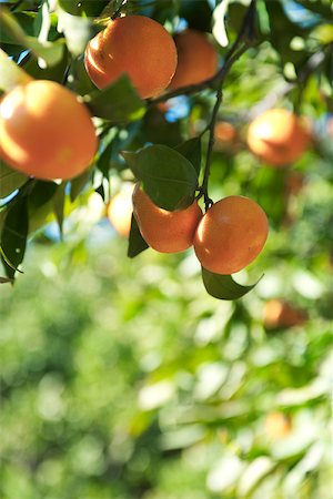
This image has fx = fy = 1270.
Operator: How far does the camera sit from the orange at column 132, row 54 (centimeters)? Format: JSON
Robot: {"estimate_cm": 108.9}
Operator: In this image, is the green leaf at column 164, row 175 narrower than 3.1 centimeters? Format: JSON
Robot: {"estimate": false}
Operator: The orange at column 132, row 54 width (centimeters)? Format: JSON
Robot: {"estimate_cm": 6.6}
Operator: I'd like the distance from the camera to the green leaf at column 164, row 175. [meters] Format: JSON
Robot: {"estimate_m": 1.062}
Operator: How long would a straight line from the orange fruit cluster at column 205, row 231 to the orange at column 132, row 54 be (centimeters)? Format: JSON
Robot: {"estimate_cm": 16.6}
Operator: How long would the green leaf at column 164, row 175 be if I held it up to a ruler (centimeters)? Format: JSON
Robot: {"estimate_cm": 7.1}
